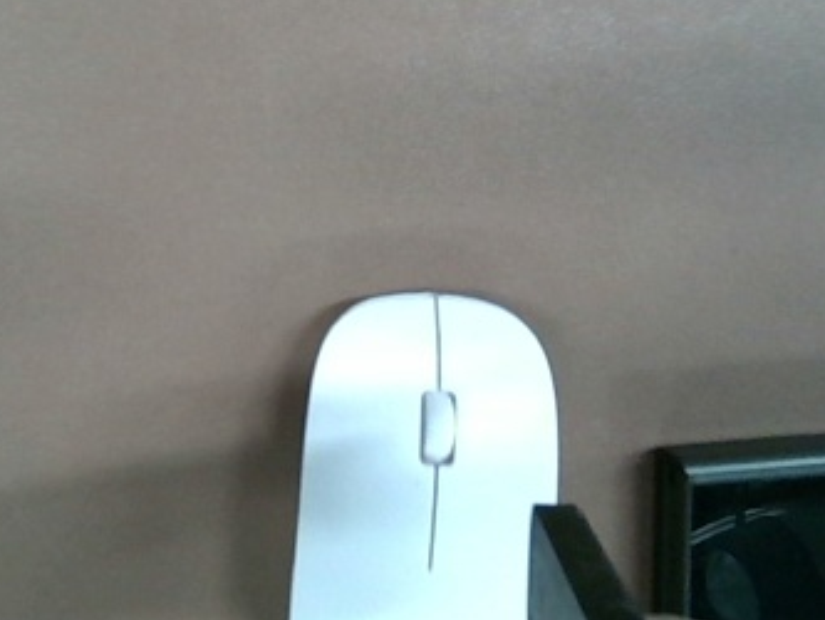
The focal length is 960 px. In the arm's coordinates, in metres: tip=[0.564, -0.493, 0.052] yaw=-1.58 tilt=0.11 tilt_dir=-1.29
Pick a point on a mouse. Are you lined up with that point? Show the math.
Mouse: pixel (429, 460)
Spot straight below the gripper: (237, 451)
Error right in the image: about 0.040 m
Error up in the image: about 0.003 m
Image right, in the arm's axes = (cos(yaw), sin(yaw)) = (cos(-1.58), sin(-1.58)) = (-0.009, -1.000)
Image up, in the arm's axes = (-sin(yaw), cos(yaw)) = (1.000, -0.009)
Move = error right * image right + error up * image up = 0.040 * (-0.009, -1.000) + 0.003 * (1.000, -0.009) = (0.003, -0.040) m
New position = tip + move = (0.564, -0.493) + (0.003, -0.040) = (0.567, -0.533) m
Distance to move = sqrt(0.003^2 + (-0.040)^2) = 0.040 m
Lined up (within 0.02 m)? 0.040 >= 0.02, so no
